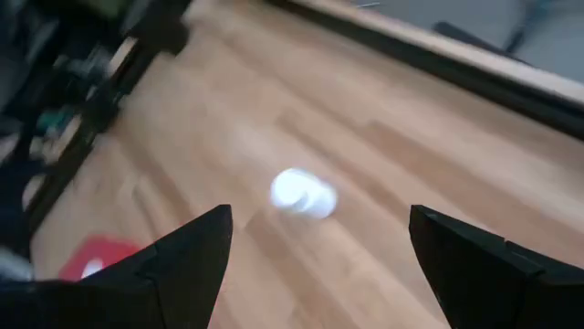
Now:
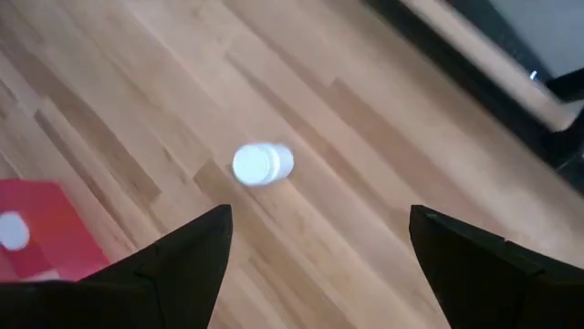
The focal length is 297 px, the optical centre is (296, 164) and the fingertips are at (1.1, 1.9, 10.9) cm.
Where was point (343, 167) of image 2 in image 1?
[388, 199]
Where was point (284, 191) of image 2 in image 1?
[328, 230]
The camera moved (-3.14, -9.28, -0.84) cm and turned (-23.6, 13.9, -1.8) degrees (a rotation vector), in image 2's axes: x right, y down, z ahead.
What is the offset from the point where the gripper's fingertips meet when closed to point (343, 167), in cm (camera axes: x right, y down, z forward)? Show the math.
Match in image 1: (388, 199)
Lens distortion: small
Without the rotation = (388, 199) rotated by (23.6, -13.9, 1.8) degrees = (315, 76)
Shift in y = 76 - 167 = -91 px
Pixels from centre = 76 - 164 = -88 px
Depth = (focal length · move down - pixels from centre · move ahead) / shift = (297 · (-9.28) - (-88) · (-0.84)) / (-91) = (-2756.16 - 73.92) / (-91) = -2830.08 / (-91) = 31.1 cm
Right of the camera = (x - centre x) · depth / focal length = (343 - 296) · 31.1 / 297 = 4.9 cm
Down from the camera = (y - centre y) · depth / focal length = (167 - 164) · 31.1 / 297 = 0.3 cm
Offset = (right, down, depth) - fingertips = (4.9, 0.3, 31.1) - (1.1, 1.9, 10.9) = (3.8, -1.6, 20.2) cm
Between the fingers? no
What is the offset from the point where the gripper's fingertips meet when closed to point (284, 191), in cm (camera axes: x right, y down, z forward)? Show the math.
Match in image 1: (328, 230)
Lens distortion: small
Without the rotation = (328, 230) rotated by (23.6, -13.9, 1.8) degrees = (254, 105)
Shift in y = 105 - 191 = -86 px
Pixels from centre = 105 - 164 = -59 px
Depth = (focal length · move down - pixels from centre · move ahead) / shift = (297 · (-9.28) - (-59) · (-0.84)) / (-86) = (-2756.16 - 49.56) / (-86) = -2805.72 / (-86) = 32.6 cm
Right of the camera = (x - centre x) · depth / focal length = (284 - 296) · 32.6 / 297 = -1.3 cm
Down from the camera = (y - centre y) · depth / focal length = (191 - 164) · 32.6 / 297 = 3.0 cm
Offset = (right, down, depth) - fingertips = (-1.3, 3.0, 32.6) - (1.1, 1.9, 10.9) = (-2.4, 1.1, 21.7) cm
Between the fingers? no
